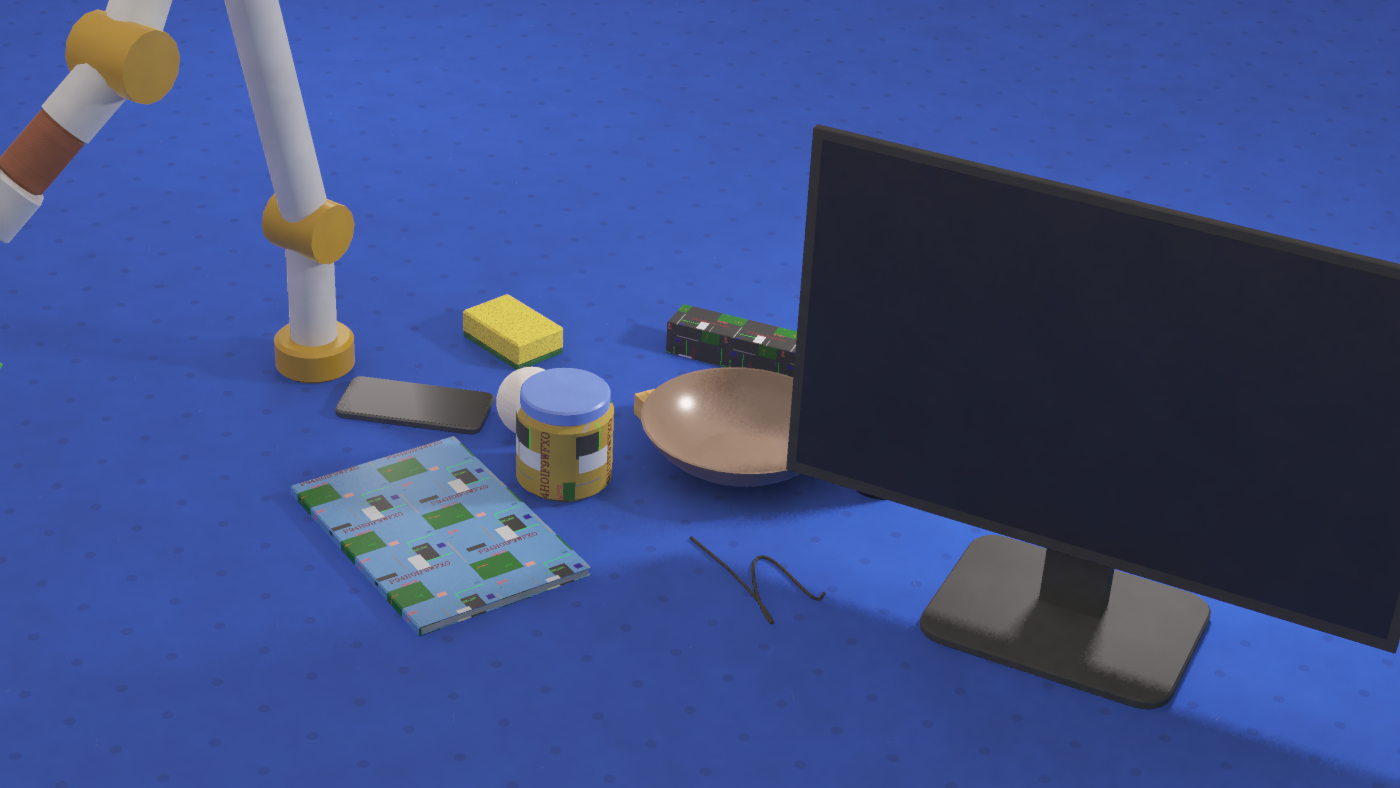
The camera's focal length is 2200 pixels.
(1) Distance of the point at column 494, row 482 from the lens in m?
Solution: 2.02
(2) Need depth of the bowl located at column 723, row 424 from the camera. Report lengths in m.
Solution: 2.13
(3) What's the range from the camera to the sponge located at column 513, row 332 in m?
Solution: 2.22
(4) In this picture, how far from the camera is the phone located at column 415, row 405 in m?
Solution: 2.13
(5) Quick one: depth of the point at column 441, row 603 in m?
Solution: 1.86
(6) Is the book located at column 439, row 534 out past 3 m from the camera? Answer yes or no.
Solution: No
